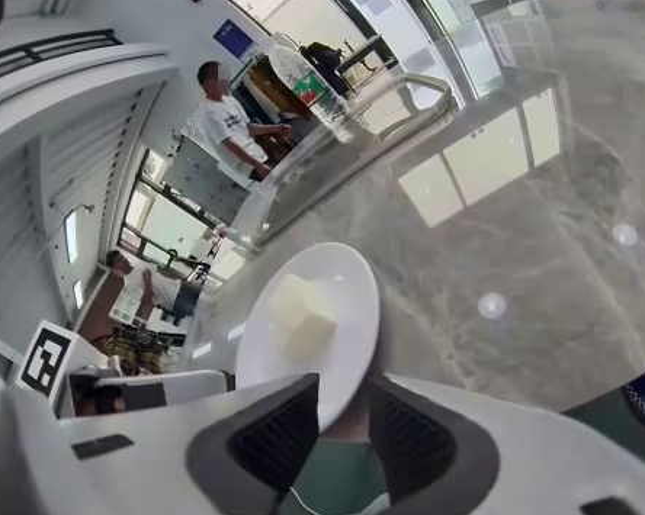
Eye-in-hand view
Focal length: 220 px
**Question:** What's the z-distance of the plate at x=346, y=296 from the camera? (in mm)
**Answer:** About 147 mm.

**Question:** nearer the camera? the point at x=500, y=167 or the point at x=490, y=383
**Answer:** It's the point at x=490, y=383.

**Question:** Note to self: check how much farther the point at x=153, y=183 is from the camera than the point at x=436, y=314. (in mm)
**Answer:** My estimate is 3485 mm.

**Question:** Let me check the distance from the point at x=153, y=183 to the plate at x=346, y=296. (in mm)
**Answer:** Estimated: 4968 mm.

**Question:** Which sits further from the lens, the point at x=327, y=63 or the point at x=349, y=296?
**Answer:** It's the point at x=327, y=63.

